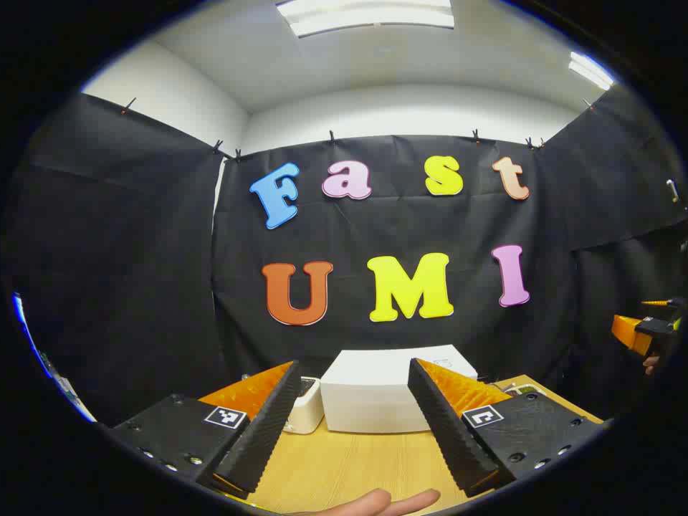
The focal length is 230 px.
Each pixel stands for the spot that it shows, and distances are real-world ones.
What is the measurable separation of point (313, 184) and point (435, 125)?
2.759ft

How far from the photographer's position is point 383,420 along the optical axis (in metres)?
0.433

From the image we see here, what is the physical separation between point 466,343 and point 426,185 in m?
0.783

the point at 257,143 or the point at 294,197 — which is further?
the point at 257,143

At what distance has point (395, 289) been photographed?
86.9cm

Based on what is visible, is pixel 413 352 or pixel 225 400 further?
pixel 413 352

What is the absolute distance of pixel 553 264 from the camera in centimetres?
71.8

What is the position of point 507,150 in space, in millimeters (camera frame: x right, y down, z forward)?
(884, -684, 893)

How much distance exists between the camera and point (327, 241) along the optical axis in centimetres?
94.4

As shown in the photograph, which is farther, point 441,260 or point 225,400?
point 441,260

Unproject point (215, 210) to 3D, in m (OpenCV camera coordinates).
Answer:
(-0.642, -0.269, 0.991)

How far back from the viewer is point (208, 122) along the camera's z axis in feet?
3.888

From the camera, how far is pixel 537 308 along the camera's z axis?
70.8 cm

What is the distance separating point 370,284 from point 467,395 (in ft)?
2.653

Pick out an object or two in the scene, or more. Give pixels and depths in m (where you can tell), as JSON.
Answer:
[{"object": "white microwave oven", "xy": [376, 390], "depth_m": 0.451}, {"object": "small white appliance", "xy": [304, 408], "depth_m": 0.464}, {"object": "wooden table", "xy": [347, 466]}]

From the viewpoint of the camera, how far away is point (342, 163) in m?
0.988

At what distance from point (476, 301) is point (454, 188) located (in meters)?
0.574

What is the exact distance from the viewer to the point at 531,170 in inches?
33.00
